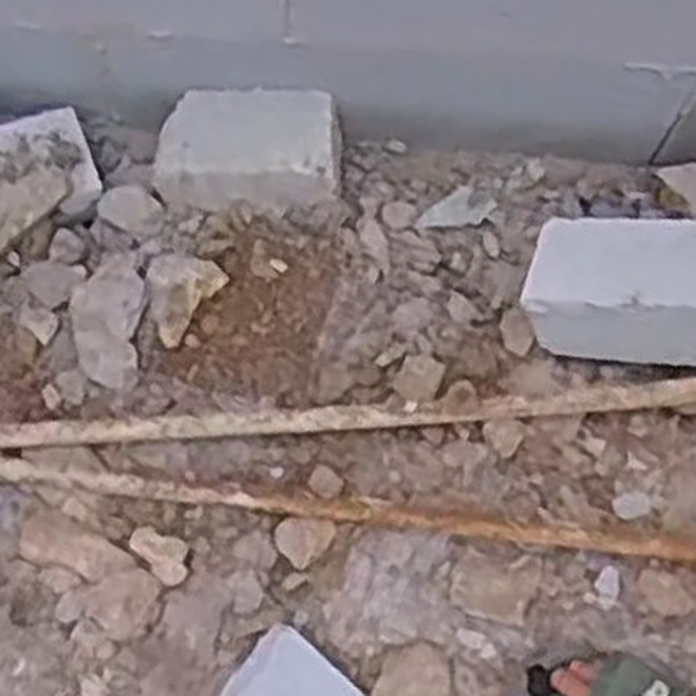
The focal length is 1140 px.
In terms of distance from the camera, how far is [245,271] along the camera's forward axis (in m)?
1.189

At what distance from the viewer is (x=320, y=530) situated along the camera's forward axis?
103.7 centimetres

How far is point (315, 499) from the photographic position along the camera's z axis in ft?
3.324

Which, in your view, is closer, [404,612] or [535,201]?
[404,612]

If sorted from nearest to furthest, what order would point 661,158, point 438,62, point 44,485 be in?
point 44,485
point 438,62
point 661,158

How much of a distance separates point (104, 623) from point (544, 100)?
0.673m

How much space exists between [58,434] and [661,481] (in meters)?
0.563

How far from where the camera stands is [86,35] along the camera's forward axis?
1104mm

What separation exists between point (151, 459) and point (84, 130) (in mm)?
394

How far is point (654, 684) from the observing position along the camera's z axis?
980mm

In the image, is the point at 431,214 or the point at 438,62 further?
the point at 431,214

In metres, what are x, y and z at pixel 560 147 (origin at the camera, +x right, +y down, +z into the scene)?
(0.236, -0.223, 1.274)

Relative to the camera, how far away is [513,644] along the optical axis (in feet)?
3.364

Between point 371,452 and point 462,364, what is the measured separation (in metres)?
0.132

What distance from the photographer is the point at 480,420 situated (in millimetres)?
1079

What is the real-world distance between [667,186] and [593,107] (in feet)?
0.508

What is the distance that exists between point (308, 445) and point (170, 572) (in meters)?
0.181

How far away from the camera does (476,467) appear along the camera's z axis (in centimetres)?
108.1

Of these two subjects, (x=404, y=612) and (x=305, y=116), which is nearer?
(x=404, y=612)

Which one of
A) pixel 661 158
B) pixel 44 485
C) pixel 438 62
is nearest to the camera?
pixel 44 485

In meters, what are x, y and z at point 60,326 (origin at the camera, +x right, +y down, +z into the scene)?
(-0.287, -0.021, 1.121)

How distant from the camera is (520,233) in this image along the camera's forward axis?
4.292 feet

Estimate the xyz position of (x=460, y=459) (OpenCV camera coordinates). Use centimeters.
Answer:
(10.4, 10.2, 108.0)
